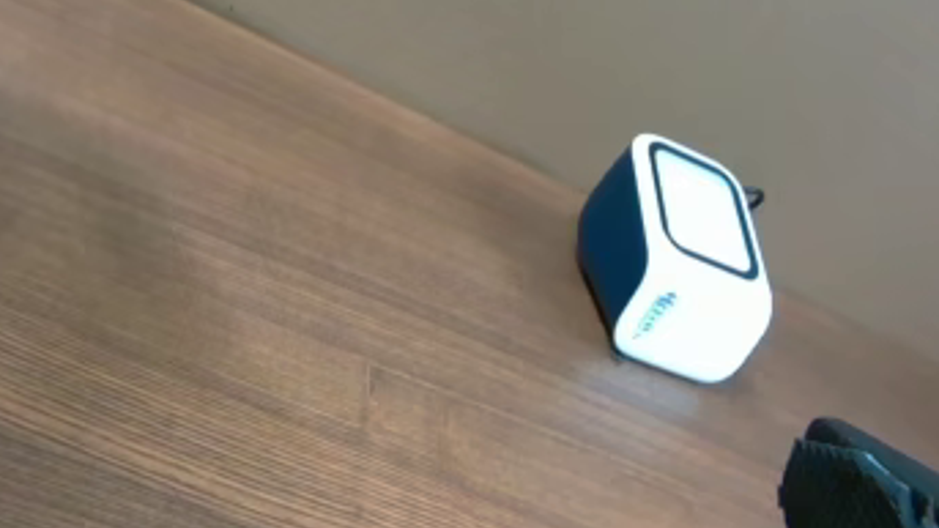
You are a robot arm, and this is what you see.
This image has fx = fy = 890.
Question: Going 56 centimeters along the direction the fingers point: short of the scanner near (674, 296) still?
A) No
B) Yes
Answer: A

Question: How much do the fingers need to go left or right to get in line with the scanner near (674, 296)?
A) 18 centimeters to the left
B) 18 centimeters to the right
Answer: B

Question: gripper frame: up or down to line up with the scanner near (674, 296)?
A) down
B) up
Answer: A

